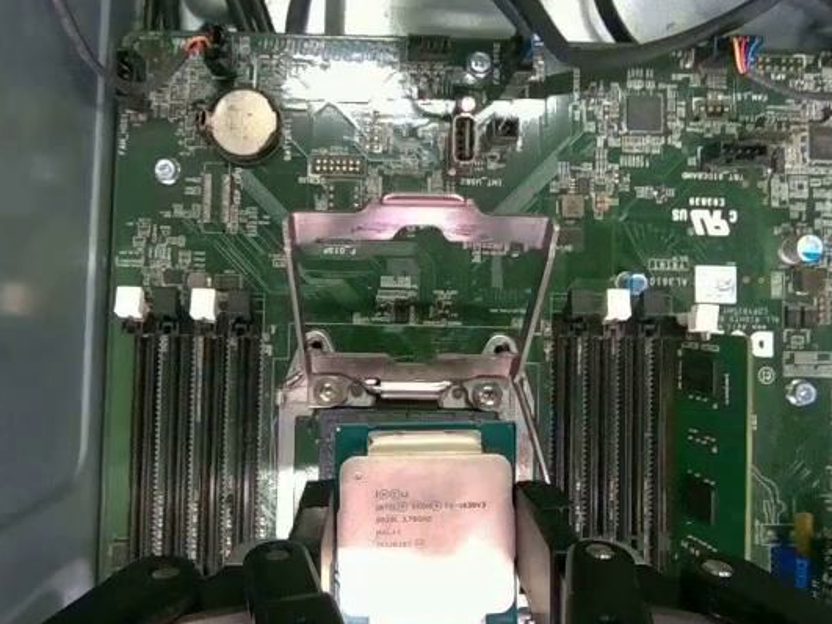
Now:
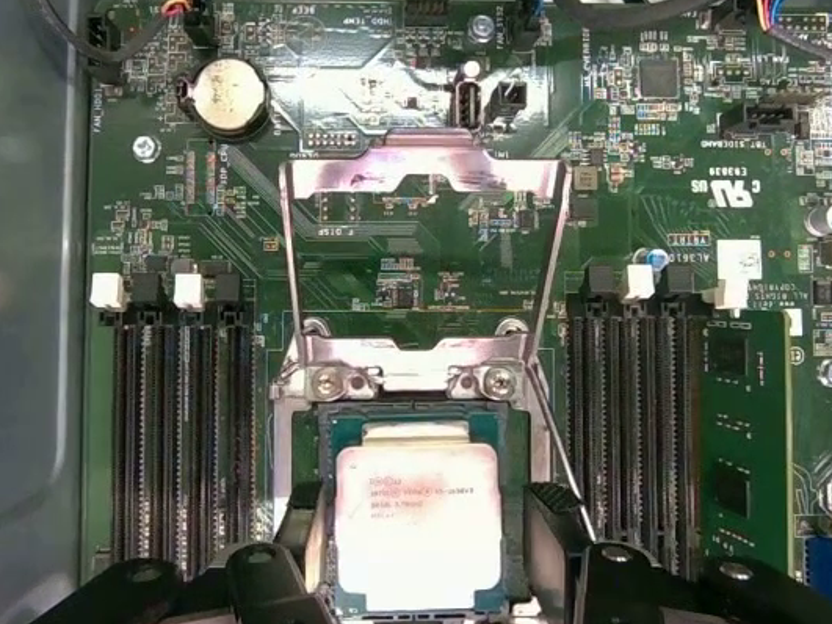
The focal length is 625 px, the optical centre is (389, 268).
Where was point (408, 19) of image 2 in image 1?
[410, 55]
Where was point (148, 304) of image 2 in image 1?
[166, 316]
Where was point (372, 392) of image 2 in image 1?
[369, 400]
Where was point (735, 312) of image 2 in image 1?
[706, 336]
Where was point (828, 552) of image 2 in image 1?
[790, 560]
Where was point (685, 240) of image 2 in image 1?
[665, 265]
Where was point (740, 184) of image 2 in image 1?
[718, 213]
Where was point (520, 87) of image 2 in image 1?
[513, 122]
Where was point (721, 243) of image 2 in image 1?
[699, 269]
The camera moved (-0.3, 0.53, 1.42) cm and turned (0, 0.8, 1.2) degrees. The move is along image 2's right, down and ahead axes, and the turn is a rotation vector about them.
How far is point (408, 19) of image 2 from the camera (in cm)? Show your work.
Match in image 1: (410, 55)
Lens distortion: small
Without the rotation = (410, 55) rotated by (0, -0.8, -1.2) degrees = (397, 55)
Shift in y = 55 - 19 = 36 px
Pixels from centre = 55 - 268 = -213 px
Depth = (focal length * move down - pixels from centre * move ahead) / shift = (625 * 0.53 - (-213) * 1.42) / 36 = (331.25 - (-302.46)) / 36 = 633.71 / 36 = 17.6 cm
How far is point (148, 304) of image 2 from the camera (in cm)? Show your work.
Match in image 1: (166, 316)
Lens distortion: small
Without the rotation = (166, 316) rotated by (0, -0.8, -1.2) degrees = (157, 321)
Shift in y = 321 - 304 = 17 px
Pixels from centre = 321 - 268 = 53 px
Depth = (focal length * move down - pixels from centre * move ahead) / shift = (625 * 0.53 - 53 * 1.42) / 17 = (331.25 - 75.26) / 17 = 255.99 / 17 = 15.1 cm
